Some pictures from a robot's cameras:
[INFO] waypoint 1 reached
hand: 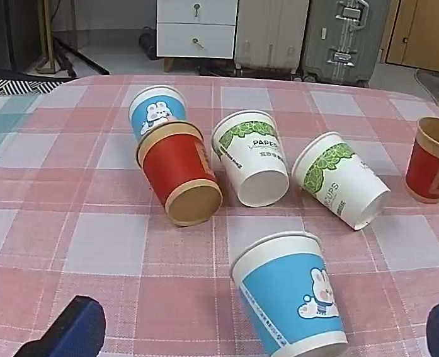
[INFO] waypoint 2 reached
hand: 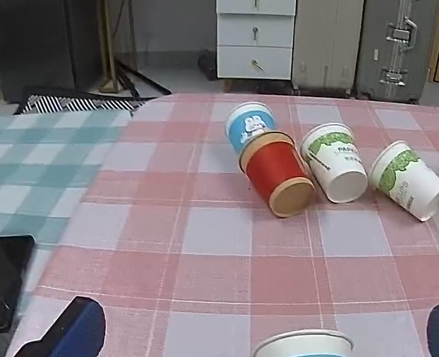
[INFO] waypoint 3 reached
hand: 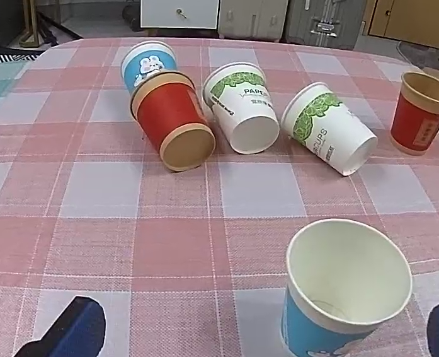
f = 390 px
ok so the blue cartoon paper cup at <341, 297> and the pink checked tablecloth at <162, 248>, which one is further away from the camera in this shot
Of the pair the blue cartoon paper cup at <341, 297> and the pink checked tablecloth at <162, 248>, the one farther out is the pink checked tablecloth.
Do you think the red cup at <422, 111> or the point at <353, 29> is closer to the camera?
When the red cup at <422, 111> and the point at <353, 29> are compared by distance to the camera, the closer is the red cup at <422, 111>.
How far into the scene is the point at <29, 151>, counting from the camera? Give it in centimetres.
The z-distance from the camera to the point at <29, 151> is 39.7cm.
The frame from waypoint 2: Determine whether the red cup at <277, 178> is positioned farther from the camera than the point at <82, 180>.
no
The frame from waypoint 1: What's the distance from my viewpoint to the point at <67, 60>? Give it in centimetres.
The point at <67, 60> appears at a camera distance of 189.9cm.
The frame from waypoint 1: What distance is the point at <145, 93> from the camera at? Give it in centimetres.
Along the camera's viewing axis, the point at <145, 93> is 45.0cm out.
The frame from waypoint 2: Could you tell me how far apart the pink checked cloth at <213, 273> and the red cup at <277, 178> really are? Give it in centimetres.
Going straight from the pink checked cloth at <213, 273> to the red cup at <277, 178> covers 12.6cm.
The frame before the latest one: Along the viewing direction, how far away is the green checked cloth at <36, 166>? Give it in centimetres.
From the lens, the green checked cloth at <36, 166> is about 72.6cm away.
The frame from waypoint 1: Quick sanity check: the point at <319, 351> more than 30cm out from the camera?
no
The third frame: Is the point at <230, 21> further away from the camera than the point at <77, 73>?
yes
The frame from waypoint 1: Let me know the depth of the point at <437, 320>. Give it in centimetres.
The point at <437, 320> has a depth from the camera of 9.6cm.
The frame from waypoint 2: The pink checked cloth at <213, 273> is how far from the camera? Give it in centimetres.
Measured from the camera, the pink checked cloth at <213, 273> is 38.1cm away.
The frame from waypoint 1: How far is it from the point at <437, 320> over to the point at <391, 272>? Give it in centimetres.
From the point at <437, 320> to the point at <391, 272> it is 26.2cm.
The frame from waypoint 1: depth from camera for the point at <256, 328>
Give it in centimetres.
The estimated depth of the point at <256, 328> from the camera is 25.6cm.
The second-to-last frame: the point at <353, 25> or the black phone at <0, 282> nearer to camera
From the camera's viewpoint, the closer of the point at <353, 25> and the black phone at <0, 282> is the black phone at <0, 282>.
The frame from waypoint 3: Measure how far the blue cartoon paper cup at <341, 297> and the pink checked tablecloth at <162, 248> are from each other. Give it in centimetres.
A string stretched from the blue cartoon paper cup at <341, 297> to the pink checked tablecloth at <162, 248> would measure 14.8cm.
